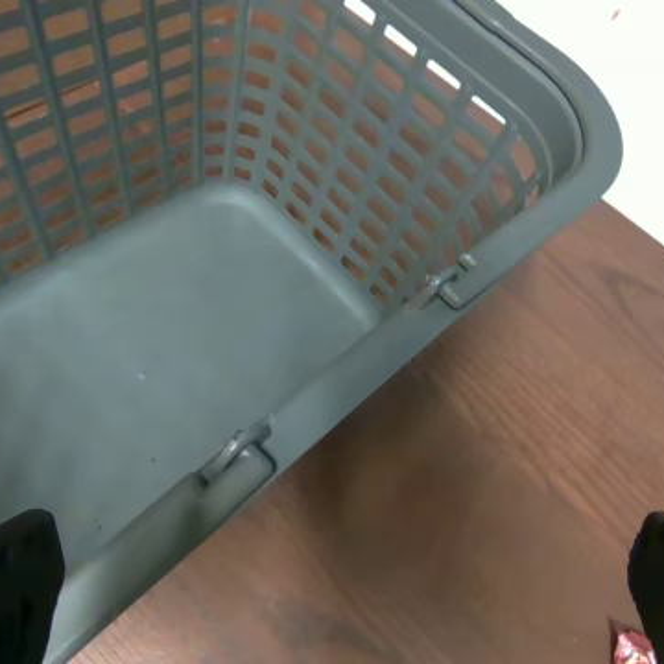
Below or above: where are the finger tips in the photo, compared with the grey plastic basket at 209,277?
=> Below.
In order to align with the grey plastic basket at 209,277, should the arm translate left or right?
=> Left.
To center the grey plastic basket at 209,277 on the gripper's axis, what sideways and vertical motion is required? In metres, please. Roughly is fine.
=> Left by 0.11 m, down by 0.10 m.
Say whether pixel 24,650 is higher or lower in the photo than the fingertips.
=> Lower.
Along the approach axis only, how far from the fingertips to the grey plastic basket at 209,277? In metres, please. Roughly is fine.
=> 0.38 m.
